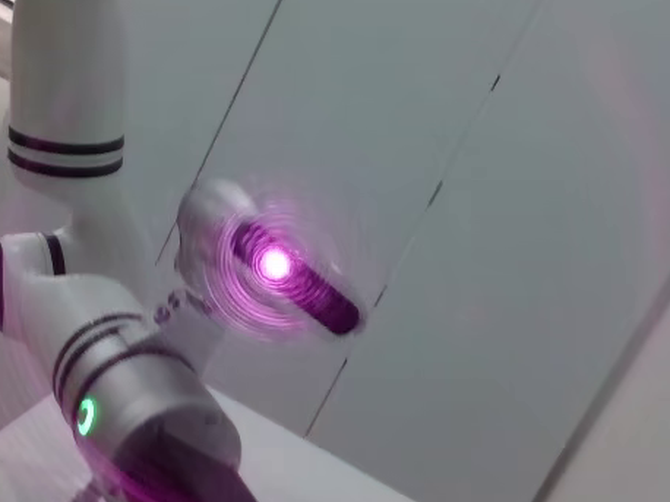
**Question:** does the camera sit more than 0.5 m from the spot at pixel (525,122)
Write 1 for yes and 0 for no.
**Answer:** 1

